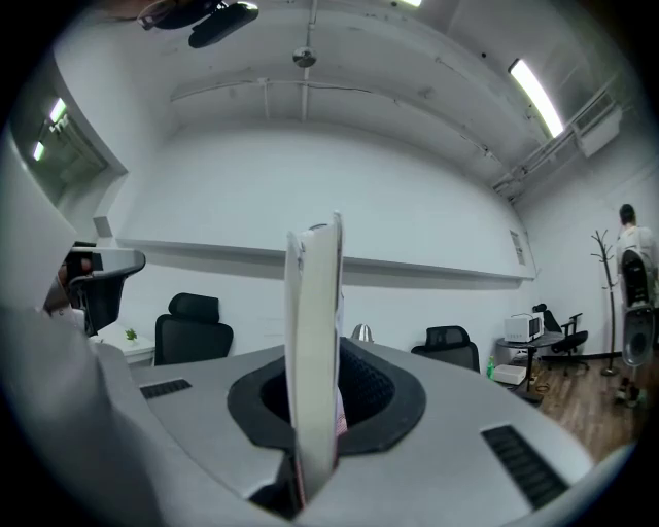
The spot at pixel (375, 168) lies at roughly 1325 millimeters from the camera.
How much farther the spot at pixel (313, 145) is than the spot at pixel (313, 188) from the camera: 170 millimeters.
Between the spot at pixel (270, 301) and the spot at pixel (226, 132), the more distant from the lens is the spot at pixel (226, 132).
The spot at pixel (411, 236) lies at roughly 1147 millimeters from the camera.
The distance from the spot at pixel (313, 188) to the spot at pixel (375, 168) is 678 millimeters.
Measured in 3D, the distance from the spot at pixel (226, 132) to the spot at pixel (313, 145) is 1048 millimeters.
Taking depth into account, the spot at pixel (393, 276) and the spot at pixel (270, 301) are 912 millimeters apart.
